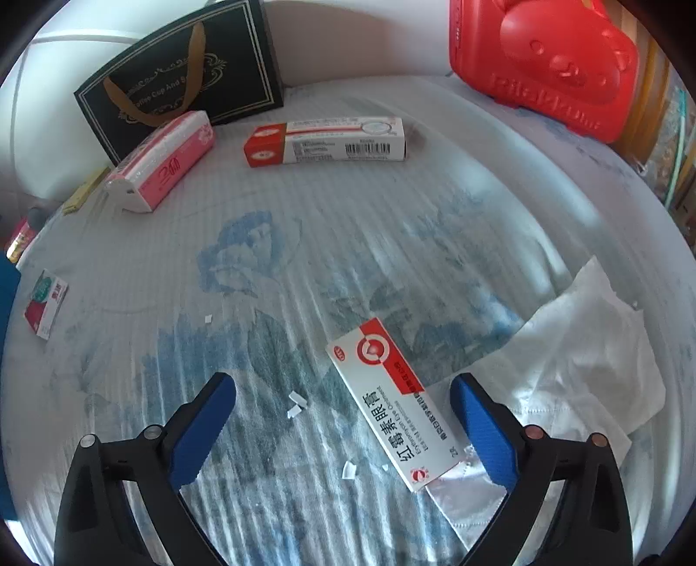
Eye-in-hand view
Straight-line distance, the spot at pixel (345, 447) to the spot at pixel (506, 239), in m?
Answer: Close to 0.155 m.
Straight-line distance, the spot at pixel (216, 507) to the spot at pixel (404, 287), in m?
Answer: Close to 0.155 m.
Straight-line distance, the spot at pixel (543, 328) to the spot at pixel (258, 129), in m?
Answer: Close to 0.270 m.
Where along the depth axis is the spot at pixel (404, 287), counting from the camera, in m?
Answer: Roughly 0.142 m.
